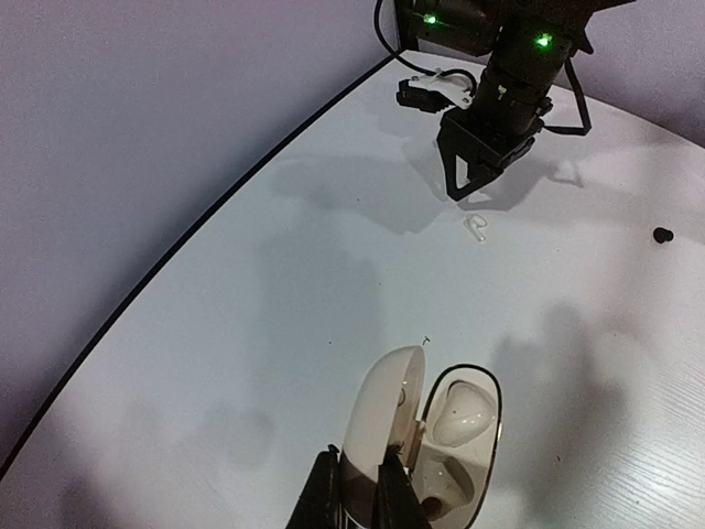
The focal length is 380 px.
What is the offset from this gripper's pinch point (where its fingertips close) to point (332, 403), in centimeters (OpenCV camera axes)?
(-1.3, 7.2, 23.9)

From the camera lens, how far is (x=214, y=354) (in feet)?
1.262

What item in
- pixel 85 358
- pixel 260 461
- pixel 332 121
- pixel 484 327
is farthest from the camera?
pixel 332 121

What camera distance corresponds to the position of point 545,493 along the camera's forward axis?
0.797ft

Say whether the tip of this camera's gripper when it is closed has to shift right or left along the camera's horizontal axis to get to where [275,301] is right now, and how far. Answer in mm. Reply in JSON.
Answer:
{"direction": "left", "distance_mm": 76}

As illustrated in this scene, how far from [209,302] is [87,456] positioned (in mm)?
252

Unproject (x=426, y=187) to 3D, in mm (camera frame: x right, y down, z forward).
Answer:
(103, -96, 452)

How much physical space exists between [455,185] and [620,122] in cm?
36.6

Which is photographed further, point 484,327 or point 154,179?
point 154,179

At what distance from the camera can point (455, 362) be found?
328mm

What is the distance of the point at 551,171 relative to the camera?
428mm

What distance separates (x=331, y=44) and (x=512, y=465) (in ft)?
2.114

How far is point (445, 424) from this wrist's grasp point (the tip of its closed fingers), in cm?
3.0

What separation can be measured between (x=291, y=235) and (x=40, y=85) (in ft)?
1.138

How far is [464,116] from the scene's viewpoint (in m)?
0.302

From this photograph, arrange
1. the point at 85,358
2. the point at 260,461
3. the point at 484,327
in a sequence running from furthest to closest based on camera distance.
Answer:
the point at 85,358
the point at 484,327
the point at 260,461

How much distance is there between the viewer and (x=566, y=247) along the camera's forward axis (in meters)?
0.364

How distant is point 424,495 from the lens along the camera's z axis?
0.094 metres

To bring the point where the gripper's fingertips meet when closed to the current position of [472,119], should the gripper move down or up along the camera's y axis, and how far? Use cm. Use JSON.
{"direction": "up", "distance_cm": 18.1}

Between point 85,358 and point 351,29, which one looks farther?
point 351,29

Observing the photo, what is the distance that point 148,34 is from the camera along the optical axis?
13.48 inches

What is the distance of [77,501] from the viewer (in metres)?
0.307

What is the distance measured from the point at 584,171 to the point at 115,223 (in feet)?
2.013

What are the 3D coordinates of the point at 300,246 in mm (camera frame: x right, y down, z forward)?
(-51, -23, 442)

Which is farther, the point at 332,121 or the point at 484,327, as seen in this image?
the point at 332,121

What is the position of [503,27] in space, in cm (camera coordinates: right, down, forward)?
(11.9, -17.7, 22.4)

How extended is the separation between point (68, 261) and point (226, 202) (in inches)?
9.25
